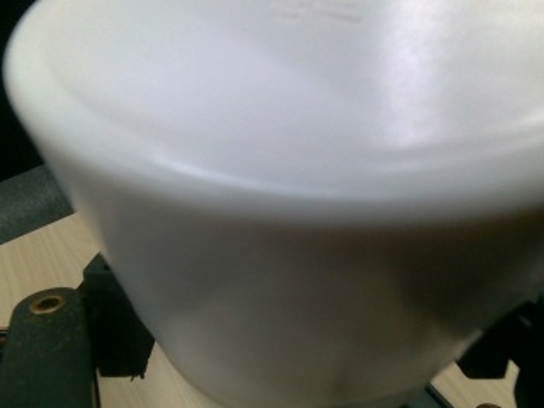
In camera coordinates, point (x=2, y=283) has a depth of 44.4 centimeters.
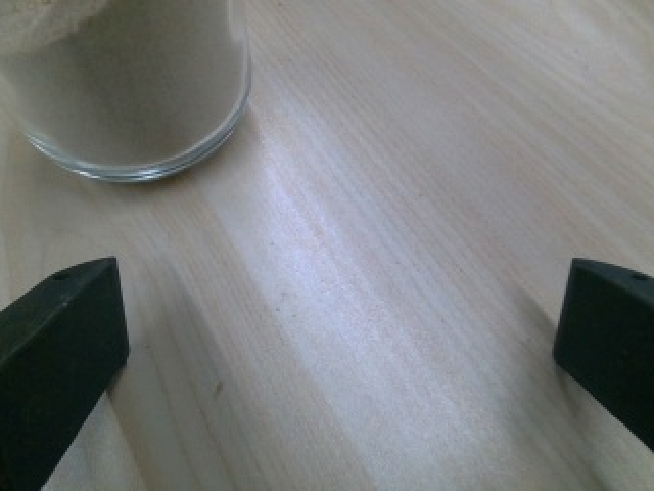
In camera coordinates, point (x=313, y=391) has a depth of 11.2 centimeters.
